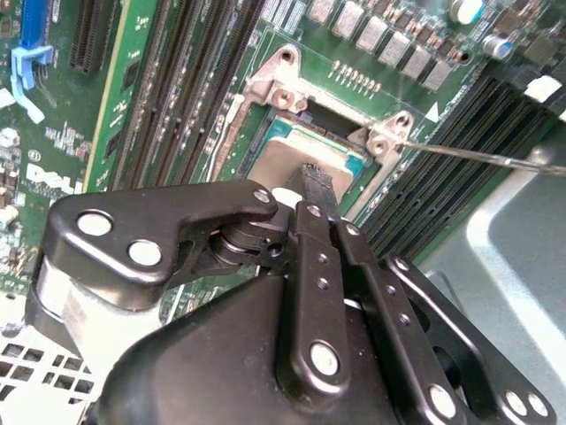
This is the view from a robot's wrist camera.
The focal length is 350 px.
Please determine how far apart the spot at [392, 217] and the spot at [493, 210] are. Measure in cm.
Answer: 5.0
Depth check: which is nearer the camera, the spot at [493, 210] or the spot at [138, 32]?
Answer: spot at [138, 32]
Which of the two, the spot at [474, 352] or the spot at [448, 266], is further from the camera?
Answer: spot at [448, 266]
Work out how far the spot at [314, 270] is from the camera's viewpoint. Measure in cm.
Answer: 8.6
